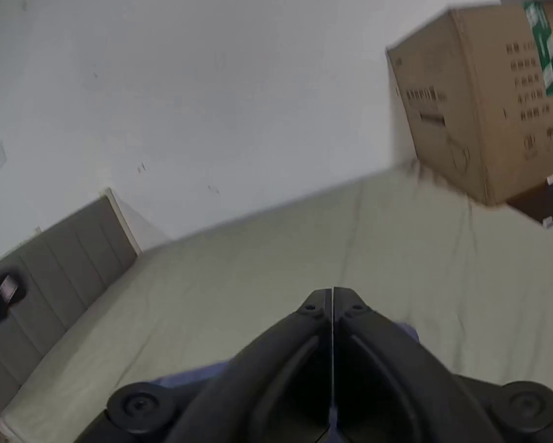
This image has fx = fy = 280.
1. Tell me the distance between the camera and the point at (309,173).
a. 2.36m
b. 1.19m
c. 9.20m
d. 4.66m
b
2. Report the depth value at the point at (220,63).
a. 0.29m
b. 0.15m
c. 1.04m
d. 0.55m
c
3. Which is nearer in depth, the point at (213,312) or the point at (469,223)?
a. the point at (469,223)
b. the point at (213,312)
a
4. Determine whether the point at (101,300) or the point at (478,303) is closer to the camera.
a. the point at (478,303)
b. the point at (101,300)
a
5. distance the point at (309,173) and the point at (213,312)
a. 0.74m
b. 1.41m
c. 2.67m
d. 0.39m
a
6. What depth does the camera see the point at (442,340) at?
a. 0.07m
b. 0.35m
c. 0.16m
b
